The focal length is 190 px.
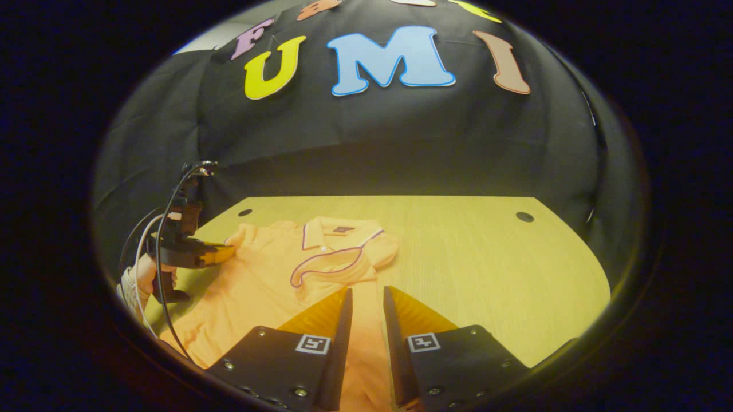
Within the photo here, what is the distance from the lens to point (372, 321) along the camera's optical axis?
18.2 centimetres

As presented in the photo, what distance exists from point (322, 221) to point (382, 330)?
310 millimetres

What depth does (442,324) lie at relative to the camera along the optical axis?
0.268ft

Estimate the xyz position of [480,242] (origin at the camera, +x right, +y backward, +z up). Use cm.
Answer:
(21.2, -29.6, -6.9)

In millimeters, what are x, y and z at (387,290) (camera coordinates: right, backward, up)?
(16, -137, -75)

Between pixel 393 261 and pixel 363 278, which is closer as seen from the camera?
pixel 363 278

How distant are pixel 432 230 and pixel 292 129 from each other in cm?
54.3

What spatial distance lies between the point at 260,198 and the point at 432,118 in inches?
27.38

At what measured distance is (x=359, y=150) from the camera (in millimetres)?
506

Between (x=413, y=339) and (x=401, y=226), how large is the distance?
328mm

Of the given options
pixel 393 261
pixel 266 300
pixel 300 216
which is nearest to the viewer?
pixel 266 300

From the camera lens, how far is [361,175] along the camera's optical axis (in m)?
0.545

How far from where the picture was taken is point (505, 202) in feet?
1.388

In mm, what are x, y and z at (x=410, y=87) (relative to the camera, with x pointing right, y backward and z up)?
(114, -381, 378)

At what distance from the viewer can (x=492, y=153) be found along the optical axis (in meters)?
0.408

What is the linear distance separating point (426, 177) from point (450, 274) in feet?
1.118

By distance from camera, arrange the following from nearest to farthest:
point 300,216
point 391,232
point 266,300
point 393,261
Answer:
point 266,300, point 393,261, point 391,232, point 300,216

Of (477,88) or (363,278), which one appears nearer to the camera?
(363,278)

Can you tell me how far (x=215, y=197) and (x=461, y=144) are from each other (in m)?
1.143

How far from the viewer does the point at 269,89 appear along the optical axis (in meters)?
0.442

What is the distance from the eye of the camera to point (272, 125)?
20.41 inches

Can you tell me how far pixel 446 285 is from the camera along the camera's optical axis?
8.92 inches
